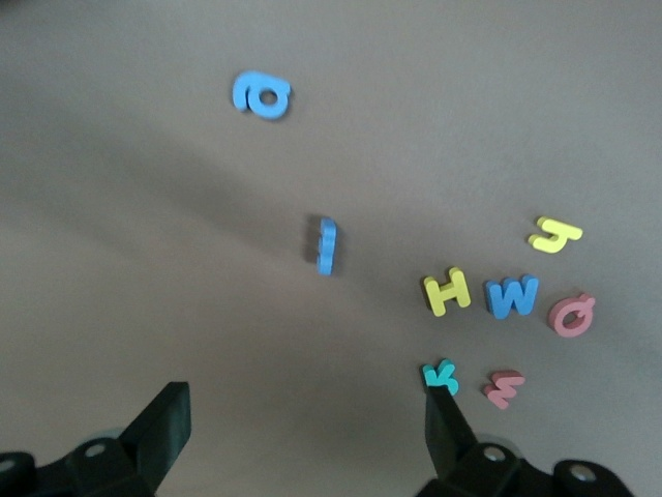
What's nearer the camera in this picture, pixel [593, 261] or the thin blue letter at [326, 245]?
The thin blue letter at [326, 245] is nearer the lens.
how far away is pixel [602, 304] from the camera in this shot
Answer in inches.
Somewhere near 12.9 inches.
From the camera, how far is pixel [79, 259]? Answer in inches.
Maybe 10.9 inches.
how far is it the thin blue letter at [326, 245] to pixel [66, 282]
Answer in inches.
I'd say 7.4 inches.
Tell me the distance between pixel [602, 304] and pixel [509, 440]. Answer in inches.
My estimate is 6.0 inches.
